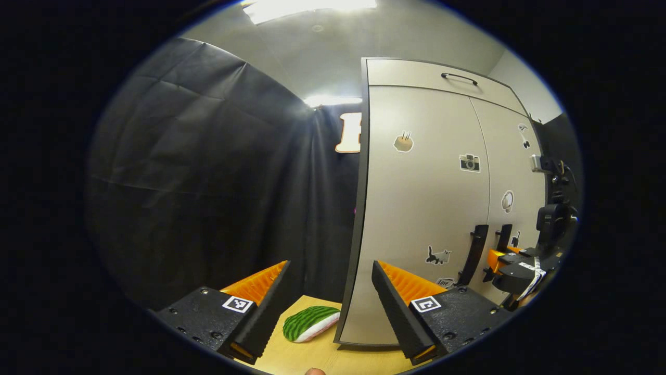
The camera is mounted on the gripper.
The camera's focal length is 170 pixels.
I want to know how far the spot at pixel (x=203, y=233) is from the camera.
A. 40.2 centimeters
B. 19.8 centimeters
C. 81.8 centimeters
A

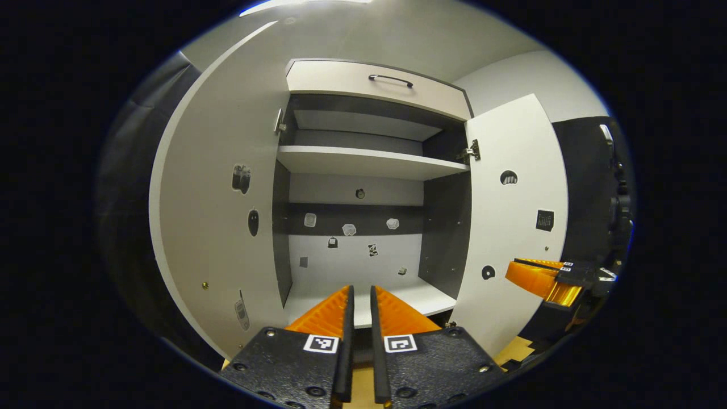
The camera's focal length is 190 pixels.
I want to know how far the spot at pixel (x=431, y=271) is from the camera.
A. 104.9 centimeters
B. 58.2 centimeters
B

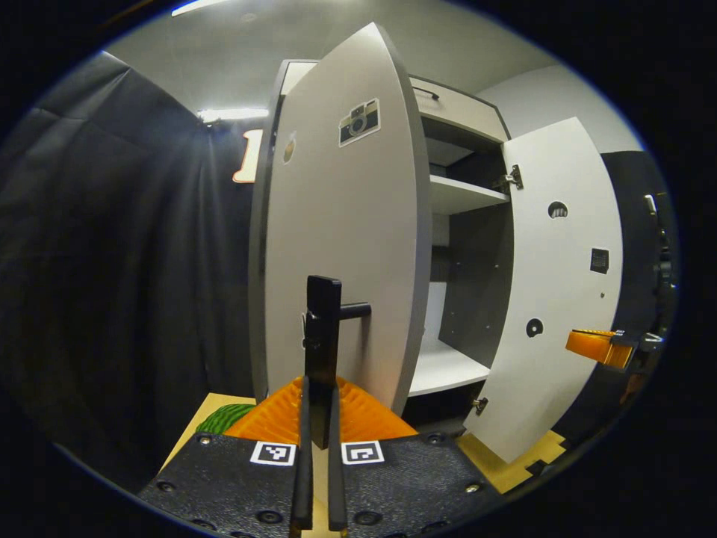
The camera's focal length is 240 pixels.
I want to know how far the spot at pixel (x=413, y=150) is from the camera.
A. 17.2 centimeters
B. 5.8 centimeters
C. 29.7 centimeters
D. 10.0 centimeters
D

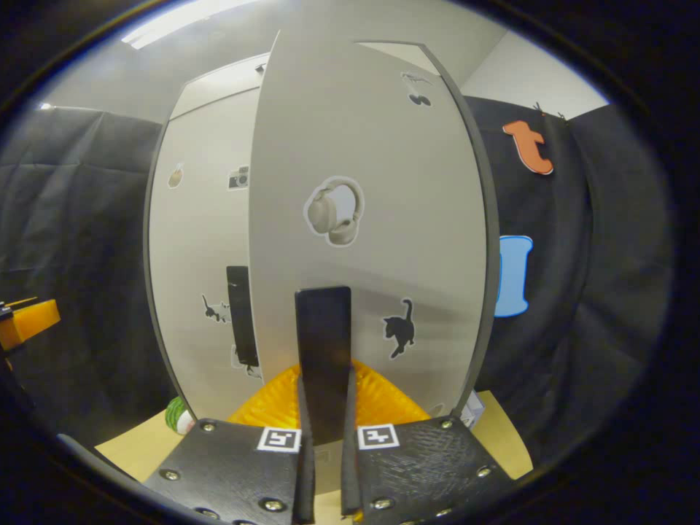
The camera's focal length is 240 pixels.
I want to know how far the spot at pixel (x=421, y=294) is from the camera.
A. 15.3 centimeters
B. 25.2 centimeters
A

